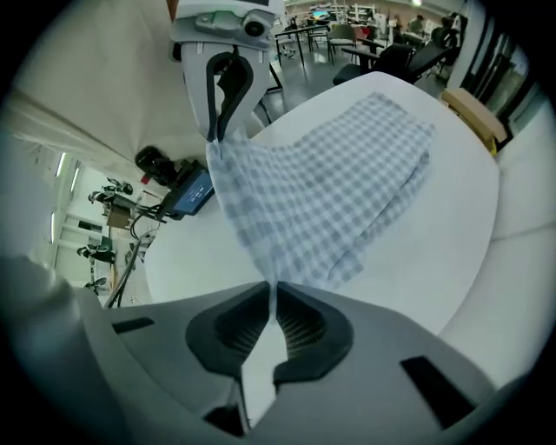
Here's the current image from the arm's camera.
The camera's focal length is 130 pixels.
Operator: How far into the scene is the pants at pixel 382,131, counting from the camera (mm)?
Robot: Its depth is about 205 millimeters.
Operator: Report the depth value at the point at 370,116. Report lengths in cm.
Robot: Around 22.0 centimeters.
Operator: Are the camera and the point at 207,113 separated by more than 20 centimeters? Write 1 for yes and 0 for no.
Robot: 0
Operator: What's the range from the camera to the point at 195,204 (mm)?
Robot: About 286 millimeters from the camera.
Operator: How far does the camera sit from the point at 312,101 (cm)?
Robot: Around 29.5 centimeters.
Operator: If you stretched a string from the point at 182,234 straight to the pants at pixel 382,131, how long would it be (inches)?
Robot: That's roughly 21.3 inches.
